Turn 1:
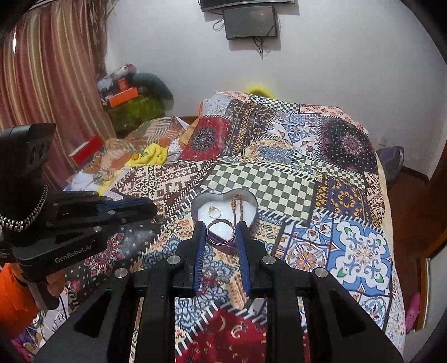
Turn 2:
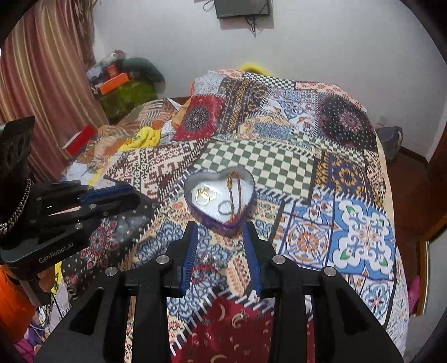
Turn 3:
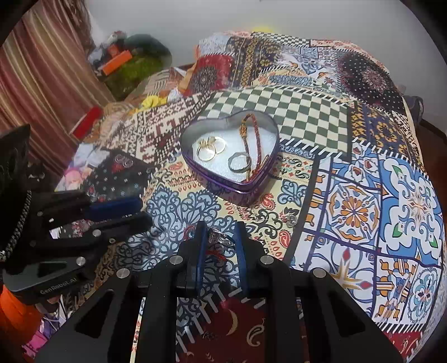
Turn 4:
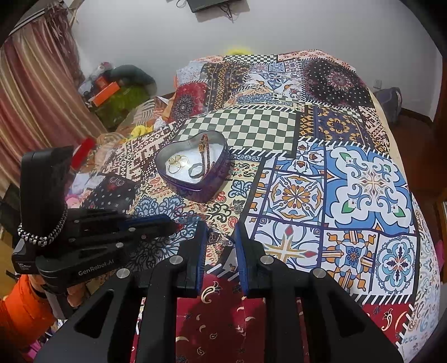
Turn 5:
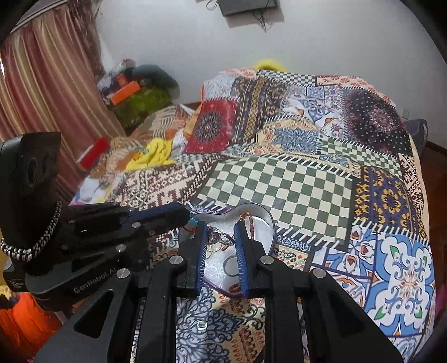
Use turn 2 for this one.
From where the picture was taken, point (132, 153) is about 37.3 cm away.
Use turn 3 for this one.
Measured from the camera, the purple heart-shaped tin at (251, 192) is 13.8 cm away.
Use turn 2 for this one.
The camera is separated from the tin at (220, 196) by 24.0 cm.
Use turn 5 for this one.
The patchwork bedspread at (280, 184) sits 21.9 cm from the camera.
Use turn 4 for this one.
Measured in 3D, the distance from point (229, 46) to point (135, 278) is 149.3 cm.
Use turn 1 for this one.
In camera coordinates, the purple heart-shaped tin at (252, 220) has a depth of 22.9 cm.
